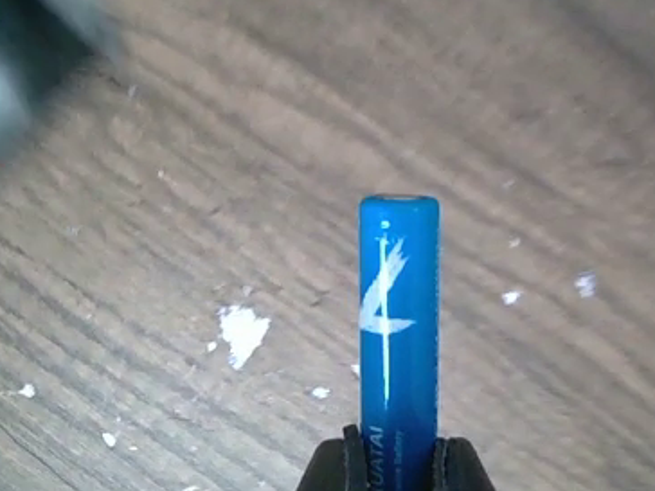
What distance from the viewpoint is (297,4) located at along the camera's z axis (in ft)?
0.74

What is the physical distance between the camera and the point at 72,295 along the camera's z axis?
0.812ft

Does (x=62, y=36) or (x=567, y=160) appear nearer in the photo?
(x=567, y=160)

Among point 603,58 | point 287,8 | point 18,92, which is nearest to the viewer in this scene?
point 603,58

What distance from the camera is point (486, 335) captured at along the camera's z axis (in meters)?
0.22

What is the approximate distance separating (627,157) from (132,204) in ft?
0.53

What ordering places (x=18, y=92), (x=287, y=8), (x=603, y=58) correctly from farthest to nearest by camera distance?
(x=18, y=92) > (x=287, y=8) > (x=603, y=58)

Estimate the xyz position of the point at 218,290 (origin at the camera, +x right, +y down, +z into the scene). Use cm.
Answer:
(-3.5, 1.5, 23.7)

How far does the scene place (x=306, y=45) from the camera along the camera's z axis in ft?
0.74

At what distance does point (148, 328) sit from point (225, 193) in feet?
0.17

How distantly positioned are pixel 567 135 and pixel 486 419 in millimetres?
93

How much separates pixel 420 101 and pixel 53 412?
16.1 centimetres

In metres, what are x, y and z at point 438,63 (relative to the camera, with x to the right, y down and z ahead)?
(0.035, -0.057, 0.218)

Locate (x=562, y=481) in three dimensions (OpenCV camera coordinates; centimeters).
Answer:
(7.4, 7.5, 21.6)

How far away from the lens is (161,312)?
24.1 cm

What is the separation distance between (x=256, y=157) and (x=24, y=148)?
0.263 ft

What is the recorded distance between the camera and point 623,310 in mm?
209

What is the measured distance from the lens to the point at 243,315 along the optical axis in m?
0.23

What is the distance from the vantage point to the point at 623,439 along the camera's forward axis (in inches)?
8.30

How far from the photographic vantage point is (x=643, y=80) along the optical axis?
8.07 inches

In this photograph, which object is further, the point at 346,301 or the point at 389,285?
the point at 346,301

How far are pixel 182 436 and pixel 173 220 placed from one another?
72 mm

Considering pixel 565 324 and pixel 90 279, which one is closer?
pixel 565 324
